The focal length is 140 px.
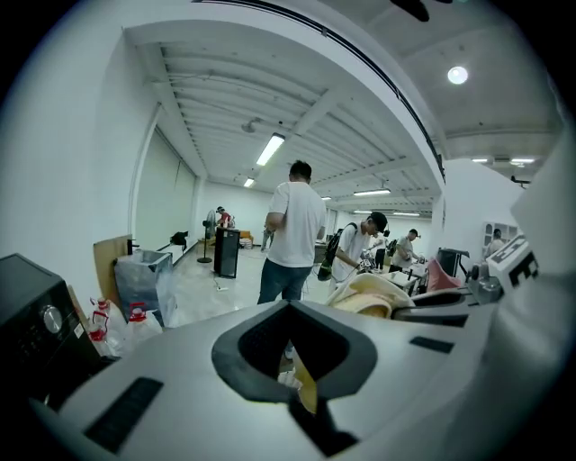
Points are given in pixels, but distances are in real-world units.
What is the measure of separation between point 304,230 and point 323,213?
0.858 feet

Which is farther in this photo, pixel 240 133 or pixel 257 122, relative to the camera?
pixel 240 133

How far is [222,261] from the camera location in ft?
8.774

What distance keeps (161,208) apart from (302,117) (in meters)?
3.054

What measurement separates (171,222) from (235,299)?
2520 millimetres

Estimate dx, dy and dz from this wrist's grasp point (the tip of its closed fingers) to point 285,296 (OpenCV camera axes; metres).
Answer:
(-0.011, 0.500, 1.002)

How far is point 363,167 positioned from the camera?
9.199 ft

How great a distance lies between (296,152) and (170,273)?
310.7cm

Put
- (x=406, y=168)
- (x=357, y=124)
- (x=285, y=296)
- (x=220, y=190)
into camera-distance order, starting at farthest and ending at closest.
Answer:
(x=220, y=190)
(x=406, y=168)
(x=357, y=124)
(x=285, y=296)

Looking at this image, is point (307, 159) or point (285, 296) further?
point (307, 159)

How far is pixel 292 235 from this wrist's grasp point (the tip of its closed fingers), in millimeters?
855

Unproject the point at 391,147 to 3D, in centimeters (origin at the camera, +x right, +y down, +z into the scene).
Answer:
(184.0, -149.7, 176.2)

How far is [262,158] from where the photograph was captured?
2477mm

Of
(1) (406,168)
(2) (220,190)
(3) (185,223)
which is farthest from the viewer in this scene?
(2) (220,190)

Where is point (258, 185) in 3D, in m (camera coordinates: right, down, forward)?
(-1.105, -1.942, 5.232)

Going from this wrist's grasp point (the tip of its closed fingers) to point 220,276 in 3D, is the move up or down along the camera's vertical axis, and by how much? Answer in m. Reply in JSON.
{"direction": "down", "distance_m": 0.900}

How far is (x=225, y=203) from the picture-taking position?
5.129 metres

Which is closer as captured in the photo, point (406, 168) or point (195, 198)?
point (406, 168)

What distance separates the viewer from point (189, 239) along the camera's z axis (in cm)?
404.6

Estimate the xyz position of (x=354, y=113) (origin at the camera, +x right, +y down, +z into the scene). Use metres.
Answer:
(0.906, -1.592, 1.343)

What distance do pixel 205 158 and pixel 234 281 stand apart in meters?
3.502

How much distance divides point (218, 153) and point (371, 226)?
3761mm

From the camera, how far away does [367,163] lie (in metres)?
2.553

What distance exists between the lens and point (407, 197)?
3.457 metres

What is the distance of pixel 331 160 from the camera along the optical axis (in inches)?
110.18

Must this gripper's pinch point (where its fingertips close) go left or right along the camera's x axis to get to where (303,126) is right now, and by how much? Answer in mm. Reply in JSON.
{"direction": "right", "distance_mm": 236}

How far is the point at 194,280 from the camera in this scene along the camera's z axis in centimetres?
229.4
